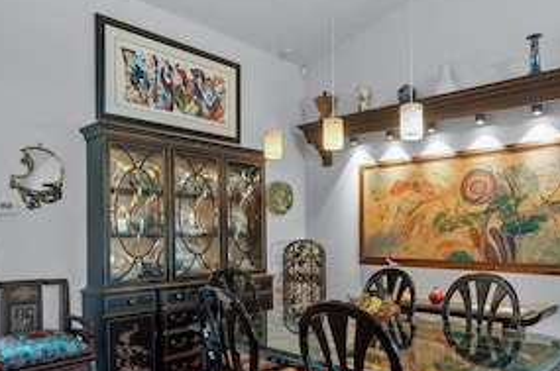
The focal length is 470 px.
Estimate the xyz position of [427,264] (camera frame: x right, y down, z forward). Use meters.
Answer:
(1.32, 0.70, 3.88)

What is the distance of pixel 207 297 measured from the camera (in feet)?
7.96

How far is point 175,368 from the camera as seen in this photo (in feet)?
11.3

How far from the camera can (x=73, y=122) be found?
3591 mm

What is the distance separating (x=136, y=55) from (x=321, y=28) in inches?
67.9

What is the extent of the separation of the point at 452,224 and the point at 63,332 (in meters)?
2.93

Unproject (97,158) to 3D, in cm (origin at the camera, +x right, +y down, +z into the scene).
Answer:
(-119, -15, 347)

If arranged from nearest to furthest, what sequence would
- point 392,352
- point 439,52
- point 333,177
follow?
1. point 392,352
2. point 439,52
3. point 333,177

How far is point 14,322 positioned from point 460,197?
330 centimetres

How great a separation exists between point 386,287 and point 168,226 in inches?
66.5

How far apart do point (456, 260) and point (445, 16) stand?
2.08m

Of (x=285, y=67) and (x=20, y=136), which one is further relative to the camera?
(x=285, y=67)

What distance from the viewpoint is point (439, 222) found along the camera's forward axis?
384 centimetres

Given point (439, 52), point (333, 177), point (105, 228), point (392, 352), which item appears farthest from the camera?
point (333, 177)

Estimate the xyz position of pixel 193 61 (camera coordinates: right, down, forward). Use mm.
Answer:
(-668, -1005, 4308)

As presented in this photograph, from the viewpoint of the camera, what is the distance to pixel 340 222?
4.68 metres

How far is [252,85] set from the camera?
4816 millimetres

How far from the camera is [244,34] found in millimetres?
4635

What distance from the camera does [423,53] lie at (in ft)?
13.6

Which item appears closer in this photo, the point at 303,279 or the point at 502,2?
the point at 502,2

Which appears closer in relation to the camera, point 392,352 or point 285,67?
point 392,352

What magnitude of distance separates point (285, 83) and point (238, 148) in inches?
51.7

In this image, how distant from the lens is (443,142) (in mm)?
3917
